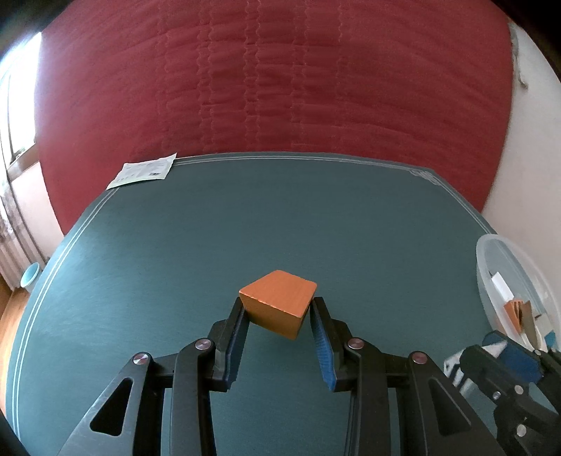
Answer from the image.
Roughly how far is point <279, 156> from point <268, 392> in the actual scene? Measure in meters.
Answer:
0.396 meters
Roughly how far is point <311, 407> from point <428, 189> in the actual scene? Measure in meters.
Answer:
0.431 meters
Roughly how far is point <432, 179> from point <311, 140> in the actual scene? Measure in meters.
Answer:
0.304 meters
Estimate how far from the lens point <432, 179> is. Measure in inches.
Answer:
15.9 inches
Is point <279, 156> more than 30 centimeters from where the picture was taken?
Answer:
yes
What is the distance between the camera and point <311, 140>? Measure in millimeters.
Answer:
447 millimeters
